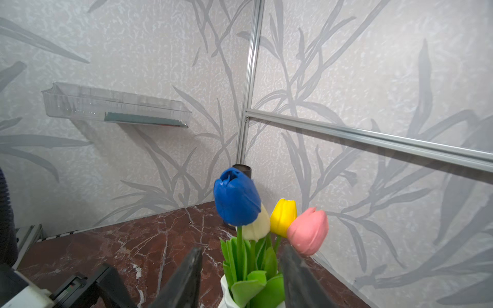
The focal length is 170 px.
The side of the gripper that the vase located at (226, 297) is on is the left.
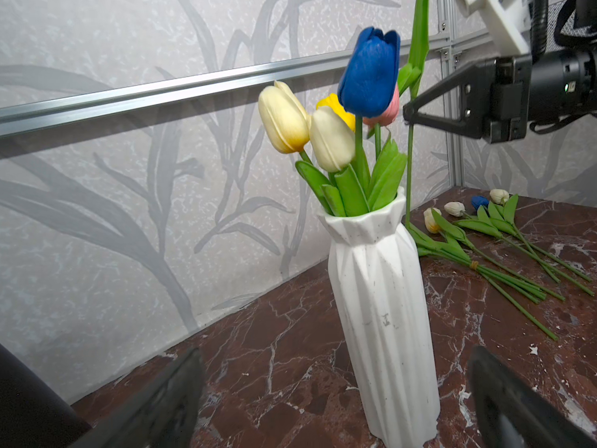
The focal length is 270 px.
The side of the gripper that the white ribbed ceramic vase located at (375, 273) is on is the right.
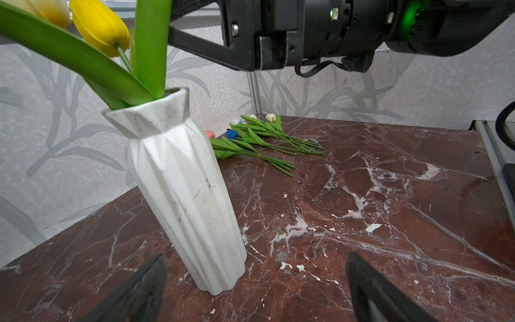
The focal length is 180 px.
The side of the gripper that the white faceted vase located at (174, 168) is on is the left.
